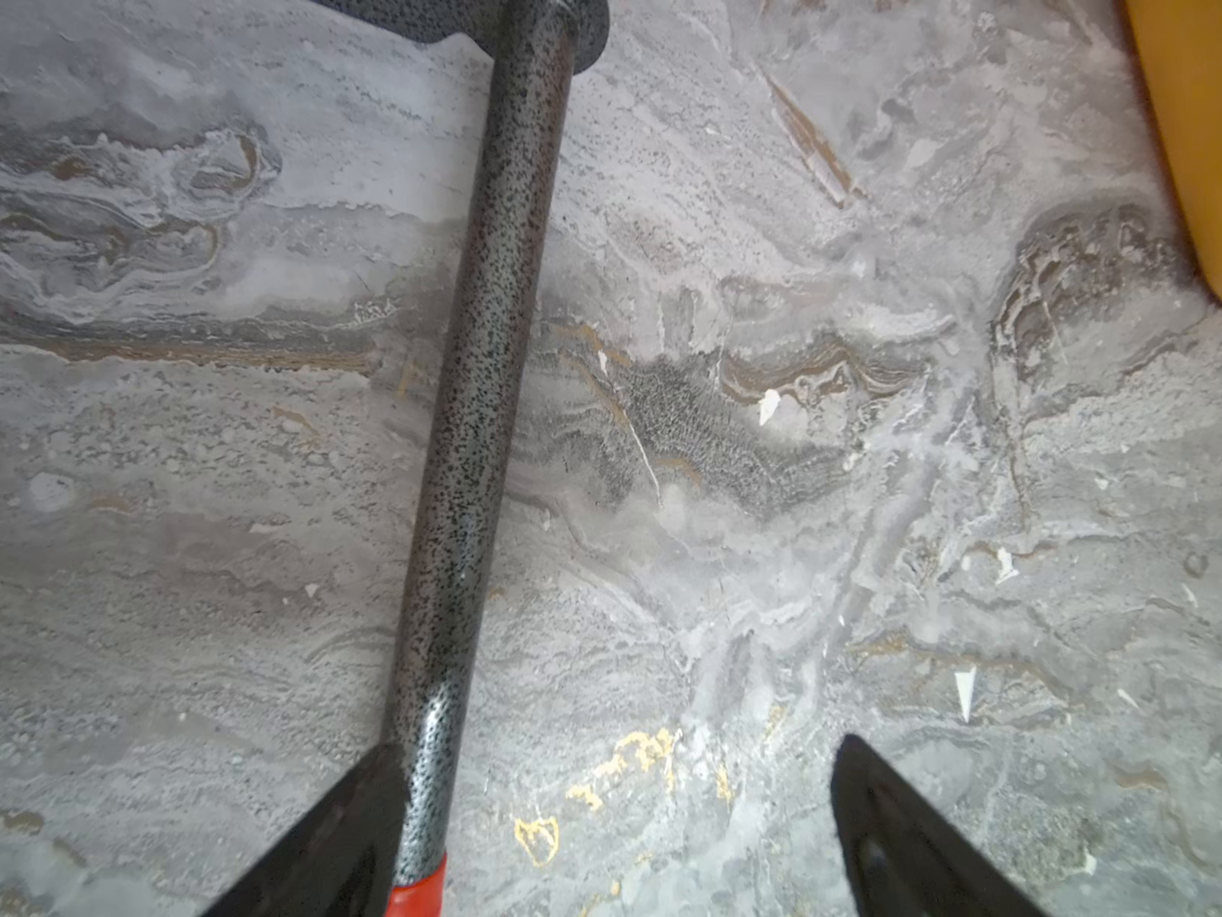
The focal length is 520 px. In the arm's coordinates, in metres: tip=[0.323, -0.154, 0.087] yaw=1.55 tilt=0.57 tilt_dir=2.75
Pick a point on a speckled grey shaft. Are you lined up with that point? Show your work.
Speckled grey shaft: pixel (515, 160)
Going straight down, the gripper lands at: (568, 648)
Gap right in the image ≈ -0.019 m
Gap up in the image ≈ 0.129 m
Image right, in the arm's axes = (cos(yaw), sin(yaw)) = (cos(1.55), sin(1.55)) = (0.021, 1.000)
Image up, in the arm's axes = (-sin(yaw), cos(yaw)) = (-1.000, 0.021)
Move = gap right · image right + gap up · image up = -0.019 · (0.021, 1.000) + 0.129 · (-1.000, 0.021) = (-0.129, -0.016) m
Target = tip + move = (0.323, -0.154) + (-0.129, -0.016) = (0.194, -0.170) m
Length of the move = √((-0.129)² + (-0.016)²) = 0.130 m
Lined up (within 0.02 m)? 0.130 ≥ 0.02, so no
